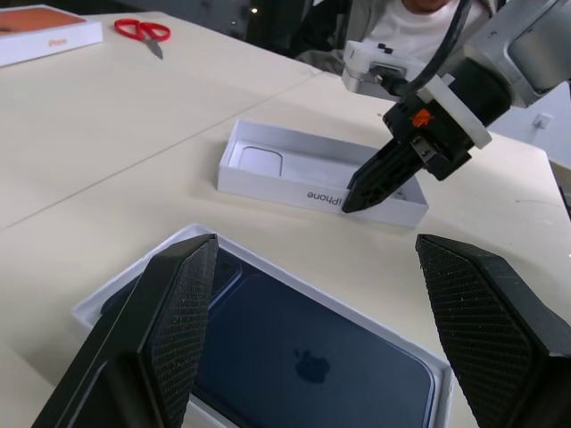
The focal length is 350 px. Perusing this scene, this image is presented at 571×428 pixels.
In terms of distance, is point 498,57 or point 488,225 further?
point 488,225

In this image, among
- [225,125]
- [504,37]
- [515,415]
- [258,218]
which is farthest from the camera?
[225,125]

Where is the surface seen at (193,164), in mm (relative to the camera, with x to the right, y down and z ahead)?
(-88, -48, 336)

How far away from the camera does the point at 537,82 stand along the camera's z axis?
0.707ft

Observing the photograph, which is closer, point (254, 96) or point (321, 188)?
point (321, 188)

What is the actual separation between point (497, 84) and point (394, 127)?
0.069 metres

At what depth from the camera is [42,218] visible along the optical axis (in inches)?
9.61

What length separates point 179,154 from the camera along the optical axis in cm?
34.5

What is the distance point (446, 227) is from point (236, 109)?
0.291 metres

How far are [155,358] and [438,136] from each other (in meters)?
0.233

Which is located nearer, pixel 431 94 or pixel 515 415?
pixel 515 415

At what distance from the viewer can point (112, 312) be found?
6.4cm

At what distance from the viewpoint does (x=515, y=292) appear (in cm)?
6.7

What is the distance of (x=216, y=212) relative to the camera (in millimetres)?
287

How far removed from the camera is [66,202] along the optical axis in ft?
0.854

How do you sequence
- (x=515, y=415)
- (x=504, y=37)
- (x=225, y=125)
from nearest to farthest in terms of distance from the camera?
(x=515, y=415) < (x=504, y=37) < (x=225, y=125)

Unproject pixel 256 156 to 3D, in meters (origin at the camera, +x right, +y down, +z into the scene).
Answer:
(-0.030, -0.060, 0.364)

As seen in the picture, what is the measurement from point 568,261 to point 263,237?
12.03 inches

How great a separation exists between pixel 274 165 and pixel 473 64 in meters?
0.195

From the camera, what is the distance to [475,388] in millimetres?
73

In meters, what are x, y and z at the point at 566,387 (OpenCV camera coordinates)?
(0.045, 0.028, 0.056)

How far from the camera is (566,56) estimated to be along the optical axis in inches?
8.00

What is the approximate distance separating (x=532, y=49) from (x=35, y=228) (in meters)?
0.338
